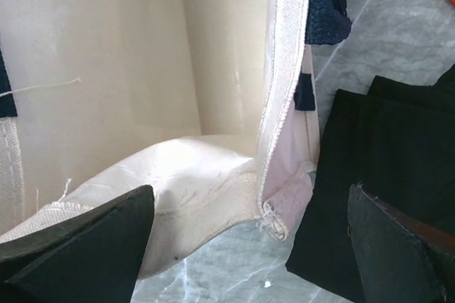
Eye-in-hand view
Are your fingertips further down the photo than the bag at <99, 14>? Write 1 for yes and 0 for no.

1

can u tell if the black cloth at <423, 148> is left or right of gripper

right

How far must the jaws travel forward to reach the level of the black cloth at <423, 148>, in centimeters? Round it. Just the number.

12

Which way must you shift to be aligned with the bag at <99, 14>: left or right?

left

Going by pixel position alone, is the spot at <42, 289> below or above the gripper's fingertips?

below

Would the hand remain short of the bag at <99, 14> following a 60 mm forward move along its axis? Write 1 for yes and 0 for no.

1

